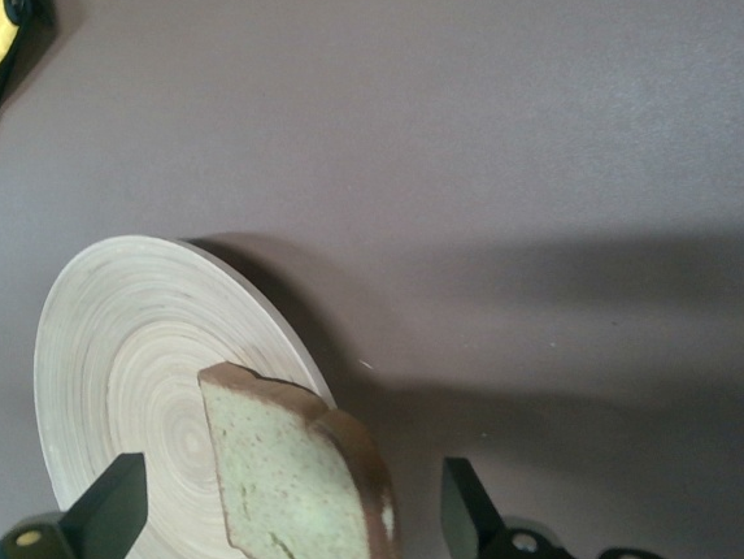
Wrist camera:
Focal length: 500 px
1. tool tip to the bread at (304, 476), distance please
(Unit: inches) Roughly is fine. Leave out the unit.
3
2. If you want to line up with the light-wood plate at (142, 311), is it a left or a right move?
left
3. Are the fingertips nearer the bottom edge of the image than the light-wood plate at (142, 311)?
yes
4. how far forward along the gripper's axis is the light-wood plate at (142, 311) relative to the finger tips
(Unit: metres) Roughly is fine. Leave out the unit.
0.18
